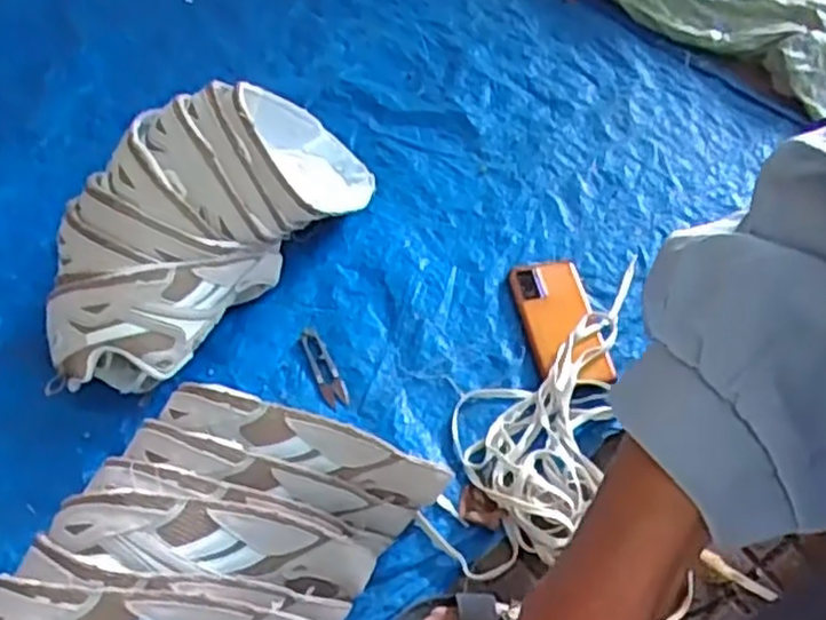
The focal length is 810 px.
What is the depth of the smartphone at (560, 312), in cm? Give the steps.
Edge pixels: (537, 263), (581, 384)
Actual size parallel to the image plane ≈ 13.6 cm
Apparent size = √((581 - 537)² + (384 - 263)²) = 129 px
Distance from the camera = focal length × actual size / apparent size = 810 × 13.6 / 129 = 85.4 cm
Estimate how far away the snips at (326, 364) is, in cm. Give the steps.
Edge pixels: (306, 329), (338, 404)
Actual size parallel to the image plane ≈ 8.4 cm
Apparent size = √((338 - 306)² + (404 - 329)²) = 82 px
Distance from the camera = focal length × actual size / apparent size = 810 × 8.4 / 82 = 83.0 cm
